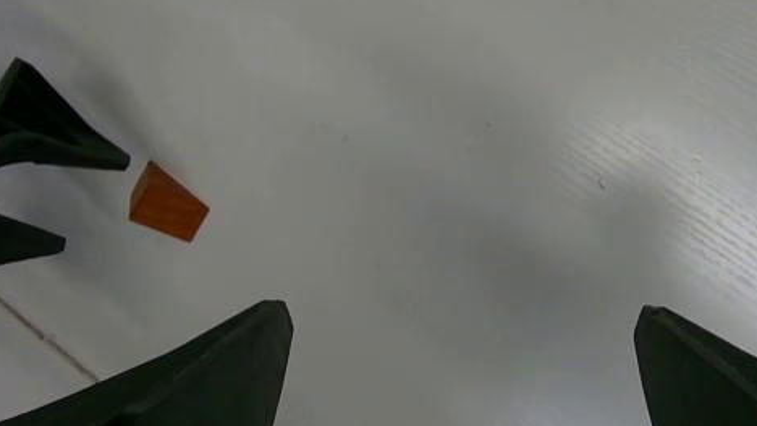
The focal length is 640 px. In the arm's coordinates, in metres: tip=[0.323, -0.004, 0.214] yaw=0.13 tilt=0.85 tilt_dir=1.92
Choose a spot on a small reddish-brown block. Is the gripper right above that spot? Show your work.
Small reddish-brown block: pixel (164, 208)
Where the gripper would land: (556, 257)
Error right in the image: about -0.254 m
Error up in the image: about 0.030 m
Image right, in the arm's axes = (cos(yaw), sin(yaw)) = (cos(0.13), sin(0.13)) = (0.992, 0.130)
Image up, in the arm's axes = (-sin(yaw), cos(yaw)) = (-0.130, 0.992)
Move = error right * image right + error up * image up = -0.254 * (0.992, 0.130) + 0.030 * (-0.130, 0.992) = (-0.256, -0.003) m
Goal = tip + move = (0.323, -0.004) + (-0.256, -0.003) = (0.067, -0.007) m
Length of the move = sqrt((-0.256)^2 + (-0.003)^2) = 0.256 m
Lined up (within 0.02 m)? 0.256 >= 0.02, so no
